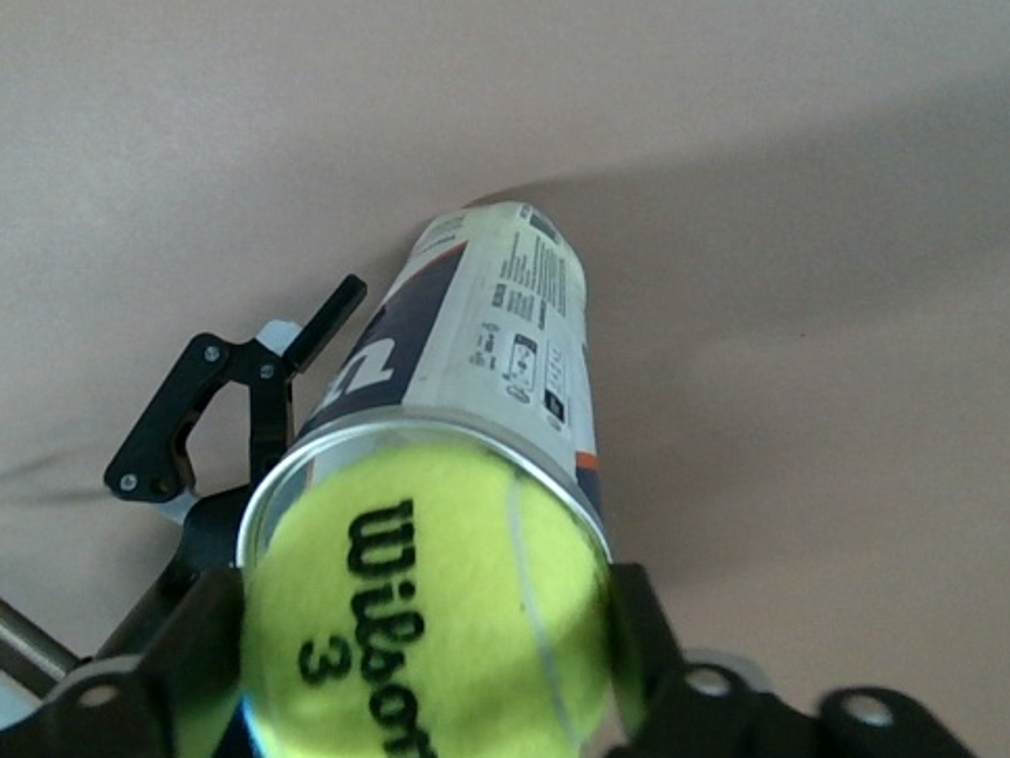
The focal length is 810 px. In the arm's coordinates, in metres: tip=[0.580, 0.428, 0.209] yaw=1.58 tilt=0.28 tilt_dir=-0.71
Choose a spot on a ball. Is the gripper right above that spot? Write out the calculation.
Ball: pixel (433, 631)
Where the gripper would land: (425, 593)
Gap right in the image ≈ 0.009 m
Gap up in the image ≈ 0.018 m (measured parallel to the ground, though from here the point appears below the landing spot)
Image right, in the arm's axes = (cos(yaw), sin(yaw)) = (cos(1.58), sin(1.58)) = (-0.009, 1.000)
Image up, in the arm's axes = (-sin(yaw), cos(yaw)) = (-1.000, -0.009)
Move = gap right × image right + gap up × image up = 0.009 × (-0.009, 1.000) + 0.018 × (-1.000, -0.009) = (-0.018, 0.009) m
New position = tip + move = (0.580, 0.428) + (-0.018, 0.009) = (0.562, 0.437) m
Length of the move = √((-0.018)² + 0.009²) = 0.02012 m
Lined up (within 0.02 m)? 0.02012 ≥ 0.02, so no
